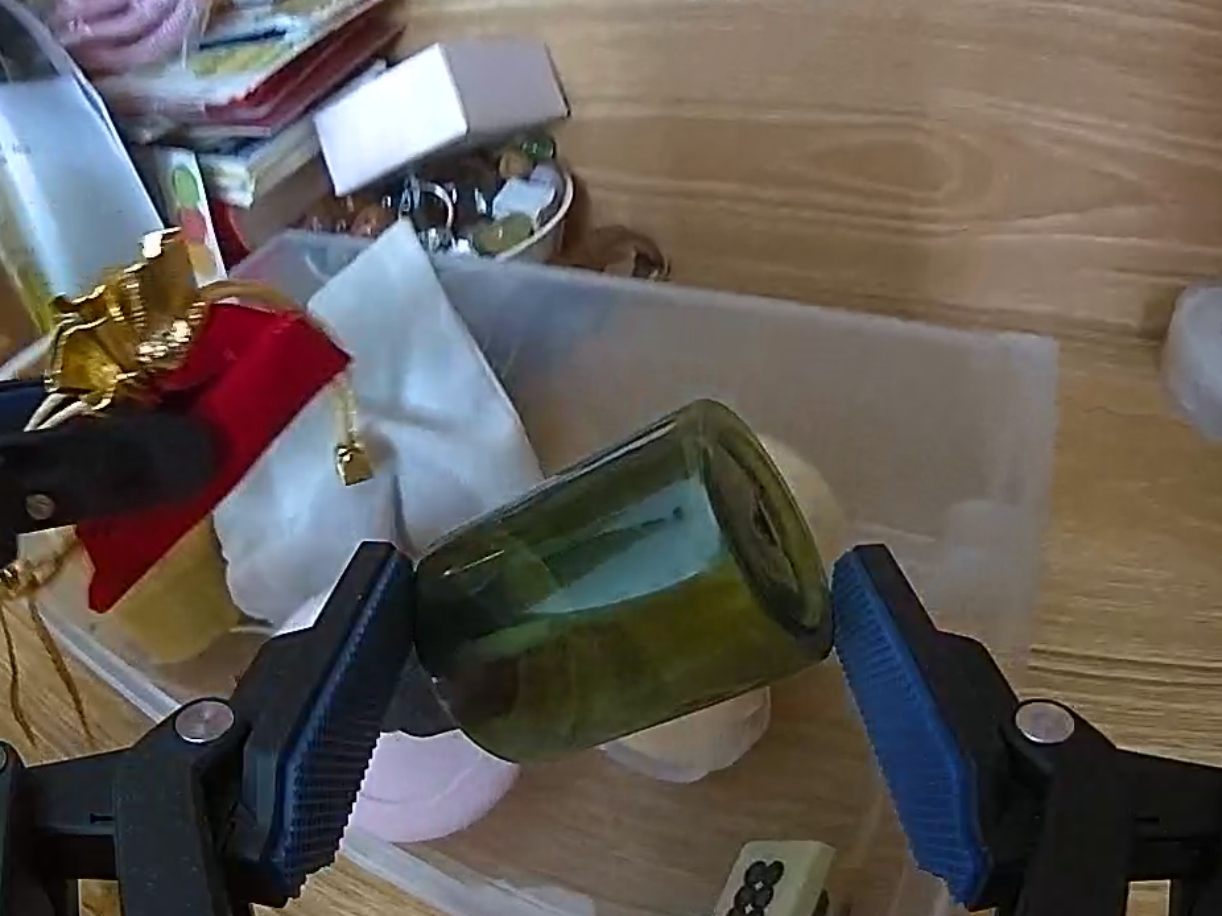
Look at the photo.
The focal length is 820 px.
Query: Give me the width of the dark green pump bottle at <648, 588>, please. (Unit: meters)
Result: 0.037 m
